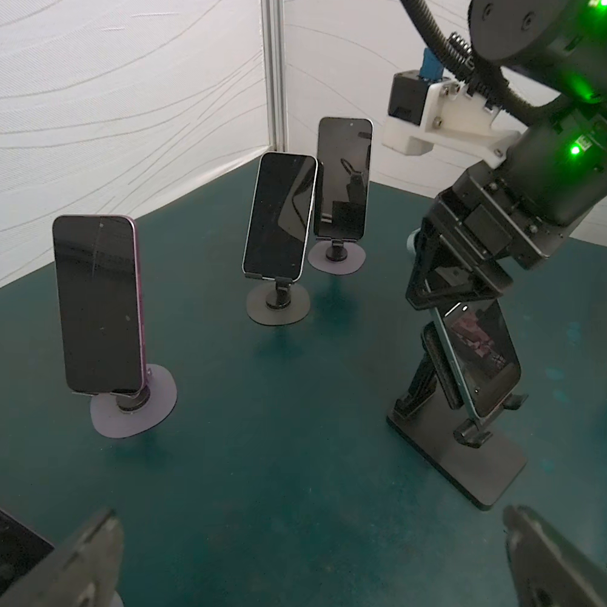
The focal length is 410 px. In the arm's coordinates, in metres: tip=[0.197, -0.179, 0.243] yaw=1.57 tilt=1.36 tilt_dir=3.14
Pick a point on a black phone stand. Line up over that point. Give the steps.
Black phone stand: pixel (487, 478)
Where the gripper would land: below the picture
Offset right in the picture ≈ 0.149 m
Offset up in the picture ≈ 0.139 m
Picture right, in the arm's axes = (cos(yaw), sin(yaw)) = (cos(1.57), sin(1.57)) = (0.001, 1.000)
Picture up, in the arm's axes = (-sin(yaw), cos(yaw)) = (-1.000, 0.001)
Move = offset right × picture right + offset up × picture up = 0.149 × (0.001, 1.000) + 0.139 × (-1.000, 0.001) = (-0.139, 0.149) m
Goal = tip + move = (0.197, -0.179) + (-0.139, 0.149) = (0.058, -0.030) m
Distance to move = √((-0.139)² + 0.149²) = 0.204 m
Lined up before moving (within 0.02 m)? 0.204 ≥ 0.02, so no
